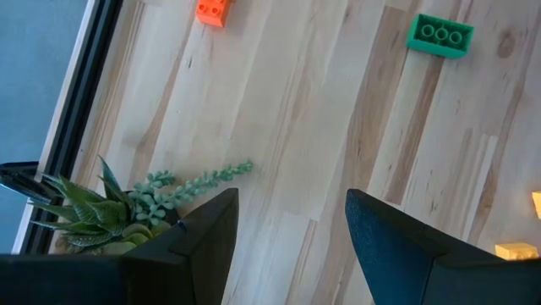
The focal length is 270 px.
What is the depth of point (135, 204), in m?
0.274
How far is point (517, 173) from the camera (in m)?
0.326
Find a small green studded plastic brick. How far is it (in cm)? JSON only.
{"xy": [438, 36], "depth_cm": 32.1}
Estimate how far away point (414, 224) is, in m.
0.077
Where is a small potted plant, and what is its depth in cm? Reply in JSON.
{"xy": [113, 221], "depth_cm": 24.8}
